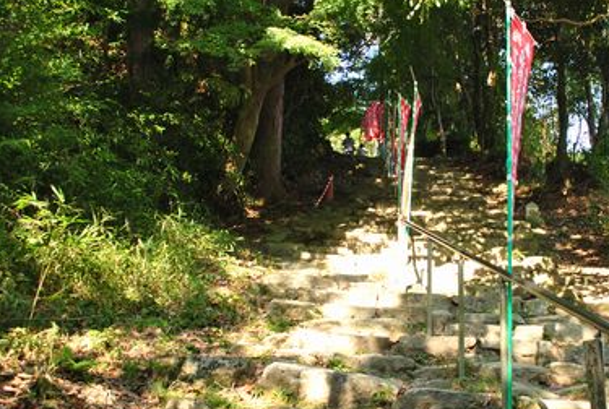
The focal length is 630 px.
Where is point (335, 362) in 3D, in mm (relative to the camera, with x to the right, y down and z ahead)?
(232, 1168, 4645)

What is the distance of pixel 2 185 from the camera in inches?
190

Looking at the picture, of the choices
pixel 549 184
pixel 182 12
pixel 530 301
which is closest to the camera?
pixel 530 301

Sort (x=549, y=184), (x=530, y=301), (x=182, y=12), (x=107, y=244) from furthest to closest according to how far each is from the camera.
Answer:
(x=549, y=184), (x=182, y=12), (x=530, y=301), (x=107, y=244)

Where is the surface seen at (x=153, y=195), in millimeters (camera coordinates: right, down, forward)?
(-1699, -100, 7394)

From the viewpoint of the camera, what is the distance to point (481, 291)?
22.4ft

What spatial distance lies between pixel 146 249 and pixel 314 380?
2.36 m

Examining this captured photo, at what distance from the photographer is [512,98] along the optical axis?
14.2 feet

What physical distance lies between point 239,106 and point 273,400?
699cm

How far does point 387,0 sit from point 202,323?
552cm

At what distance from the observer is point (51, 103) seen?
217 inches

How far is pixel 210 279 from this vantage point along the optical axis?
252 inches

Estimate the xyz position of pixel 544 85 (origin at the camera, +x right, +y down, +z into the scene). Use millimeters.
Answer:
(5911, -2942, 15052)

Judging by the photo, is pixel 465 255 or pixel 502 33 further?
pixel 502 33

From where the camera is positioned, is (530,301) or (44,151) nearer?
(44,151)

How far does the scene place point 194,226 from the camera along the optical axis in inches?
287

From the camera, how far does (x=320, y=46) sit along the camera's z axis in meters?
7.39

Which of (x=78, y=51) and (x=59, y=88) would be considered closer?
(x=59, y=88)

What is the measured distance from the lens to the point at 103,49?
9.71 meters

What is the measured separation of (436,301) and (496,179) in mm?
7485

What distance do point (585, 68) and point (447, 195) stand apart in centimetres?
390

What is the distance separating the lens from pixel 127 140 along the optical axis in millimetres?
7508

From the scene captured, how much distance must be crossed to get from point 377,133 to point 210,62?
12.5 ft
